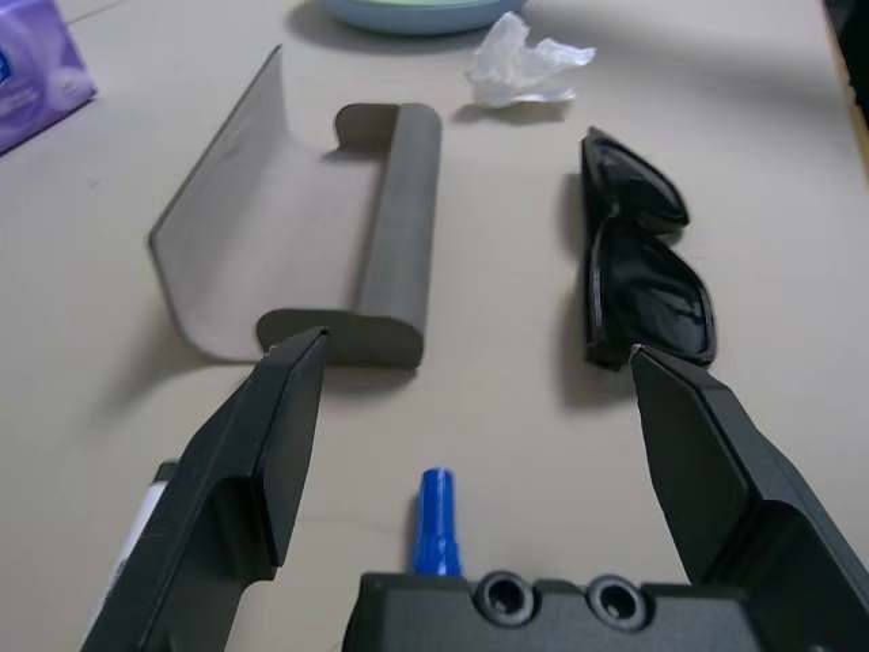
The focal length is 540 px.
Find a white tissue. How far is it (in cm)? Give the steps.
Location: (511, 74)
Edges: (477, 51), (575, 94)
Span in the image = sqrt((575 - 477)**2 + (94 - 51)**2) = 107 px
Physical span ~ 6.7 cm
Depth = focal length * physical span / span in the image = 540 * 6.7 / 107 = 33.8 cm
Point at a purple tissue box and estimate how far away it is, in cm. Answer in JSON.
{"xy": [46, 82], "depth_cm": 31.3}
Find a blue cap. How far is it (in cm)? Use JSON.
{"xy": [436, 553], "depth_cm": 14.1}
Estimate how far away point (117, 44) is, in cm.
41.8
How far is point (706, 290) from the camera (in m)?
0.212
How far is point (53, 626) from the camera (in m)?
0.139
